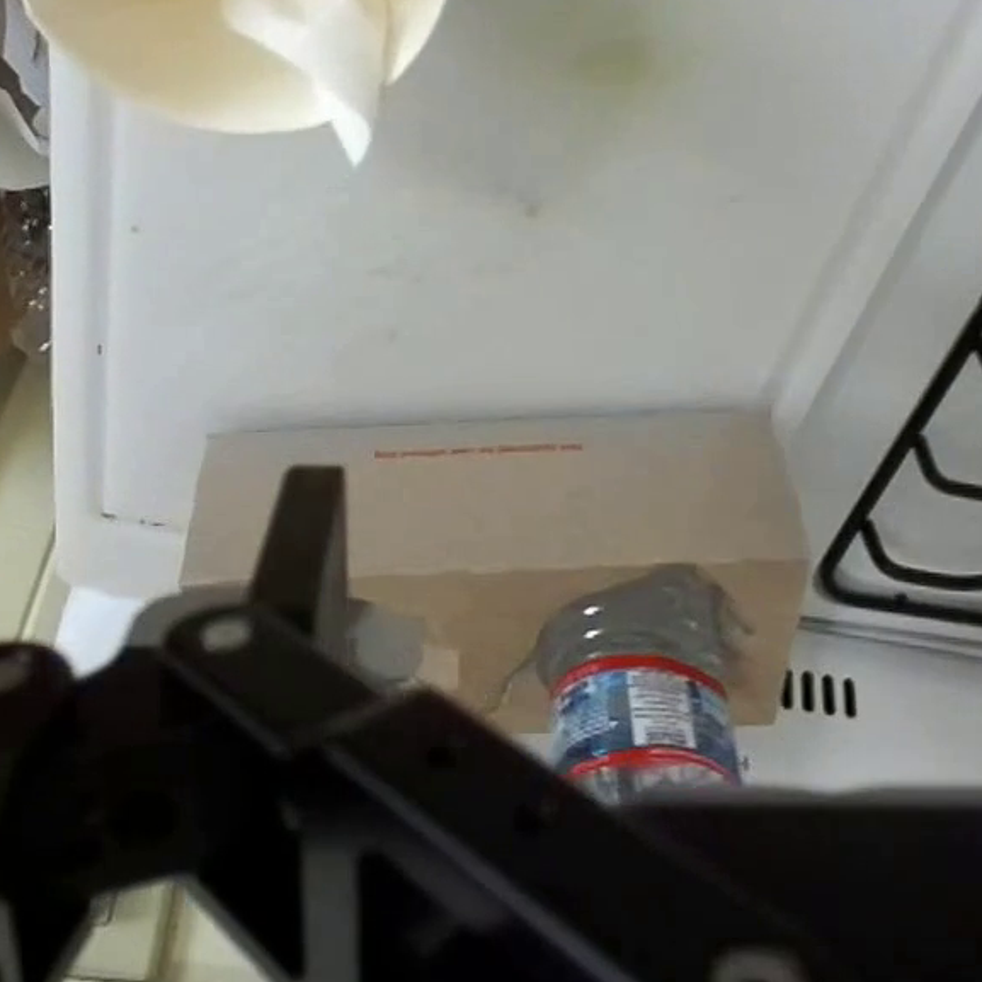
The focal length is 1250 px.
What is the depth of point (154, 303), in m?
0.453
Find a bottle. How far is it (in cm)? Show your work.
Position in the image: (630, 657)
Opposite edges: (551, 698), (728, 669)
Apparent size = √((728 - 551)² + (698 - 669)²) = 179 px
Actual size ≈ 6.4 cm
Depth = focal length · actual size / apparent size = 1250 · 6.4 / 179 = 44.7 cm
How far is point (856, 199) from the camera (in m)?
0.419
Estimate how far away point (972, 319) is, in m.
0.500
